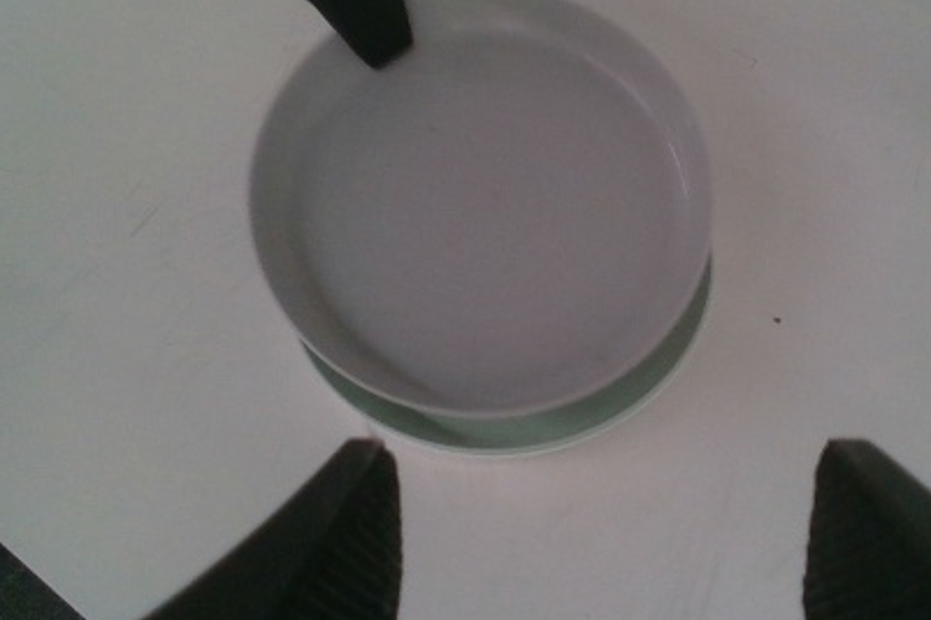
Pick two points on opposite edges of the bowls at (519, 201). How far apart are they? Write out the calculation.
Actual span ≈ 19.5 cm
Endpoints: (293, 326), (690, 108)
Apparent span = √((690 - 293)² + (326 - 108)²) = 453 px
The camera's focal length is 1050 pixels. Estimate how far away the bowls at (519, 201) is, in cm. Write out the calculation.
Depth = focal length · actual span / apparent span = 1050 · 19.5 / 453 = 45.2 cm
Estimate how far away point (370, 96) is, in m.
0.491
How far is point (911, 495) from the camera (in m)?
0.099
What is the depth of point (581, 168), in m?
0.480
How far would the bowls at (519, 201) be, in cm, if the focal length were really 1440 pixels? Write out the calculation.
Depth = focal length · actual span / apparent span = 1440 · 19.5 / 453 = 62.0 cm
